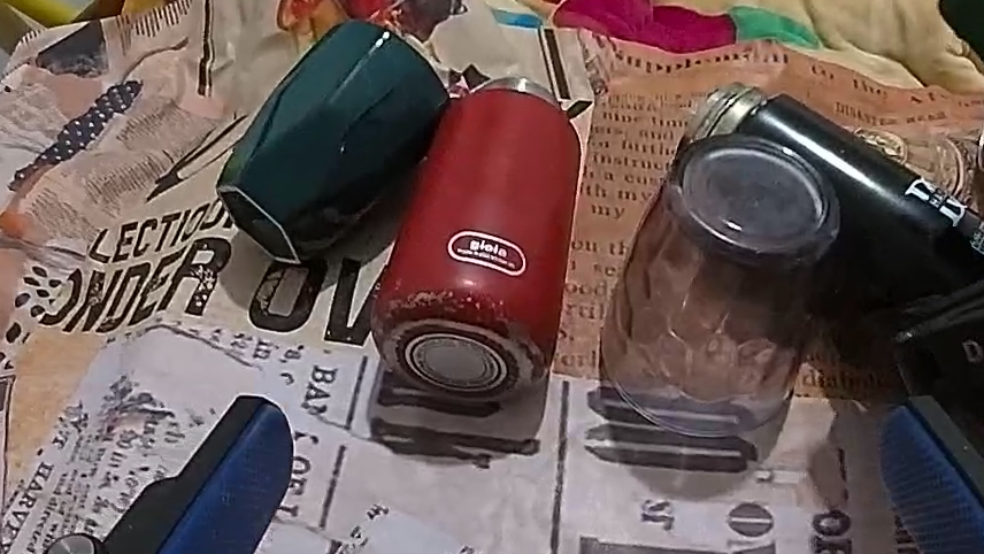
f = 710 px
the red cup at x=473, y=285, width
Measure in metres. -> 0.056
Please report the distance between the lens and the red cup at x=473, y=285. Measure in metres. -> 0.207
